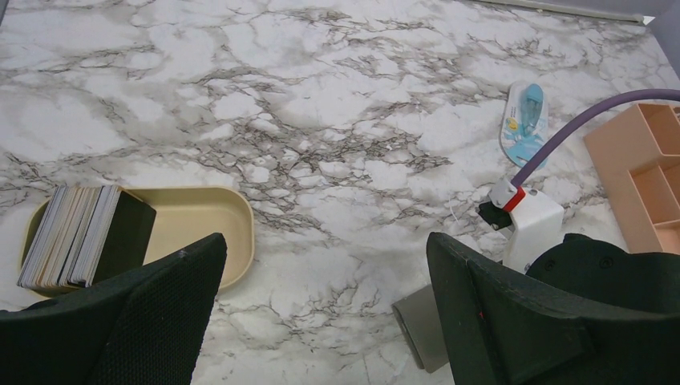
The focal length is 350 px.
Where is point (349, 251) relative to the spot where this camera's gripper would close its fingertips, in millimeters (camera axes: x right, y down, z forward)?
(14, 43, 246)

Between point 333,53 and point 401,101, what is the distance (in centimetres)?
12.0

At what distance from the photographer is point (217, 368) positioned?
323mm

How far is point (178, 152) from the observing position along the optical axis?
393 millimetres

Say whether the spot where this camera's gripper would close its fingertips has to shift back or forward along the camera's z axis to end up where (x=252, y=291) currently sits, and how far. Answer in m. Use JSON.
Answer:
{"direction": "forward", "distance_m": 0.206}

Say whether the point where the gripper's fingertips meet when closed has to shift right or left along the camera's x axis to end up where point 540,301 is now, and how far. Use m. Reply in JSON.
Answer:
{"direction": "right", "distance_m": 0.050}

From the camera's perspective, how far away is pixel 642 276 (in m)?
0.152

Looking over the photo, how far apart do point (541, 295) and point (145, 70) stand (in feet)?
1.582

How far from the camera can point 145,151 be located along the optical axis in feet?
1.263

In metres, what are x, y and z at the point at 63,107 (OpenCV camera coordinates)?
(-0.311, -0.099, 0.383)

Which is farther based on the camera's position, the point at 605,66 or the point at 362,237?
the point at 605,66

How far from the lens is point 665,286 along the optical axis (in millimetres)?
145

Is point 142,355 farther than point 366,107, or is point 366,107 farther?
point 366,107

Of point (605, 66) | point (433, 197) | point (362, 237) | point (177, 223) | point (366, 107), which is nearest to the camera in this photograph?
point (177, 223)

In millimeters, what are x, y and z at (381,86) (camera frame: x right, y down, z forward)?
(55, -159, 498)

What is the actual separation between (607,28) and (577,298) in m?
0.857

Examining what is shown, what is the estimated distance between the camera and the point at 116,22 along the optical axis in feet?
1.442

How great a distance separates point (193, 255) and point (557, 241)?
0.863 ft

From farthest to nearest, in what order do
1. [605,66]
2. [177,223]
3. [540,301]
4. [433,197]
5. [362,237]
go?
[605,66] > [433,197] > [362,237] > [177,223] > [540,301]

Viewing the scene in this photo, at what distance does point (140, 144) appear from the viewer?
15.23 inches

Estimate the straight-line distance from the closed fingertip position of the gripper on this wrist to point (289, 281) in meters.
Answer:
0.235

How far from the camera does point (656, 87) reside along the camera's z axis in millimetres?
652

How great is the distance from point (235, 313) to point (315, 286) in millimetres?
85

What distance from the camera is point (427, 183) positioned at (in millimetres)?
453

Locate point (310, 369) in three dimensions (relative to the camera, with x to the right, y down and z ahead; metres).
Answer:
(-0.032, 0.170, 0.340)

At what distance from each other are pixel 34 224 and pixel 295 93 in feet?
1.004

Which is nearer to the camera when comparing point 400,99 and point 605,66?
point 400,99
